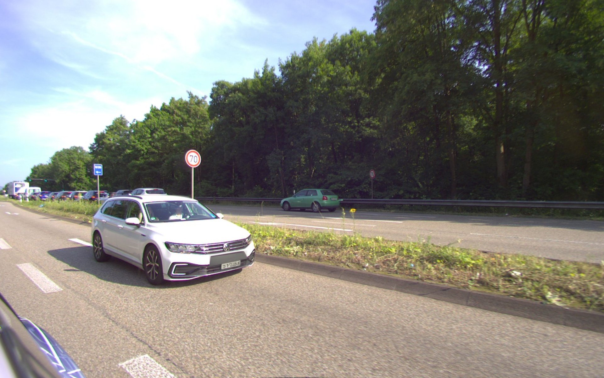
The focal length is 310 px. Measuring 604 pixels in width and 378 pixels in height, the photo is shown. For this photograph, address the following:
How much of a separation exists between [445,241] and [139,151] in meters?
52.4

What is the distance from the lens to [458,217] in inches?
579

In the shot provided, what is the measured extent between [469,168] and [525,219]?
409 inches

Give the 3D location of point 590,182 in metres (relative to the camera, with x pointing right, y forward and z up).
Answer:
(14.86, 15.95, 0.26)

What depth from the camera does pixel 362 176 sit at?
24.0 metres

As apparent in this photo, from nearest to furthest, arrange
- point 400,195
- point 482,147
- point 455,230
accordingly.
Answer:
1. point 455,230
2. point 400,195
3. point 482,147

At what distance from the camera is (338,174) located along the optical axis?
25808 mm

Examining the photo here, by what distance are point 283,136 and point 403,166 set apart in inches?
546

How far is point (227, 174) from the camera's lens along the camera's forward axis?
42.8 metres

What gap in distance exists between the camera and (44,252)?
8282mm

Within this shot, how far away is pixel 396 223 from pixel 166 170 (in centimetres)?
3773

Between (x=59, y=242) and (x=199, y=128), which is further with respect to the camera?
(x=199, y=128)

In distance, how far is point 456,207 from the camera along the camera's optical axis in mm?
18610

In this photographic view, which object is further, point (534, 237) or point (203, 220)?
point (534, 237)

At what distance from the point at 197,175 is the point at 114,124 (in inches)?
1025

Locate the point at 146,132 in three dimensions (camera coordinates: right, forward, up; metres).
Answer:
(-24.35, 50.65, 8.67)

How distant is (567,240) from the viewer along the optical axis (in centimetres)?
752

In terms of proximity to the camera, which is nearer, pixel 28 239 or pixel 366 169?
pixel 28 239

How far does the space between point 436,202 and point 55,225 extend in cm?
2017

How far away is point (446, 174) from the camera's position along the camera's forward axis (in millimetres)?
21358

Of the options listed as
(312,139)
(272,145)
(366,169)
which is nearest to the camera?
(366,169)

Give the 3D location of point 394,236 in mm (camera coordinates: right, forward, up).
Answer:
(2596, 8364, -1245)

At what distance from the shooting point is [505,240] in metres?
7.57
